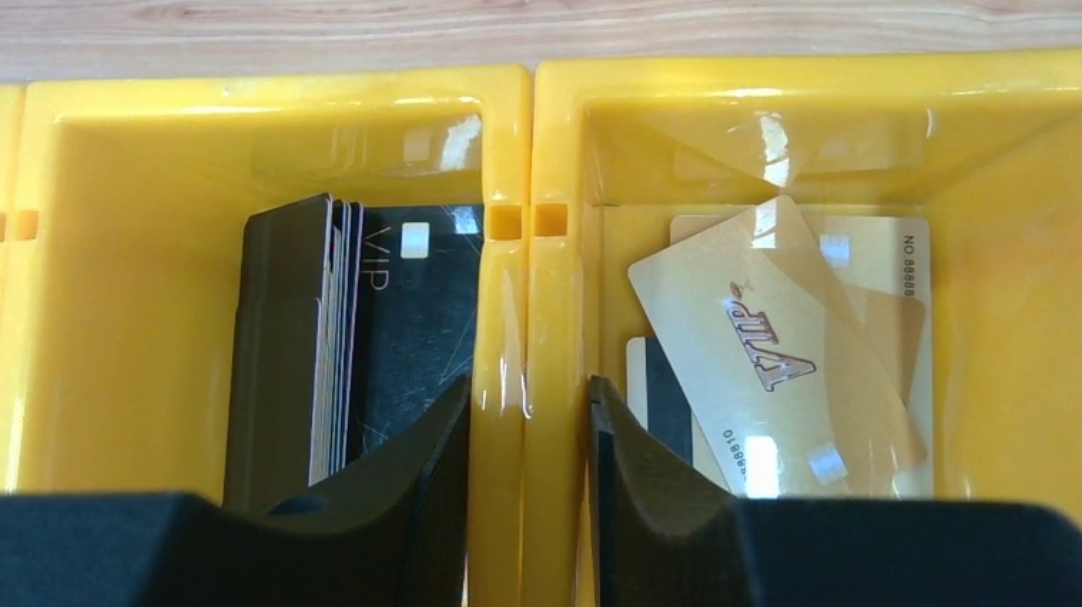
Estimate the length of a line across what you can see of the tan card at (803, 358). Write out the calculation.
True size: about 5.5 cm
Edge pixels: (694, 412), (863, 329)
Size in pixels = sqrt((863 - 694)^2 + (412 - 329)^2) = 188 px
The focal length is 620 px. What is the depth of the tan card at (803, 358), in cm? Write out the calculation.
Distance from the camera = focal length * true size / size in pixels = 620 * 5.5 / 188 = 18.1 cm
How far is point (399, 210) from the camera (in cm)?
18.6
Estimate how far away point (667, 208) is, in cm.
19.0
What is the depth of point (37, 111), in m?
0.140
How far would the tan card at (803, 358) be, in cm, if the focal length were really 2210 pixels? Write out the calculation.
Distance from the camera = focal length * true size / size in pixels = 2210 * 5.5 / 188 = 64.7 cm
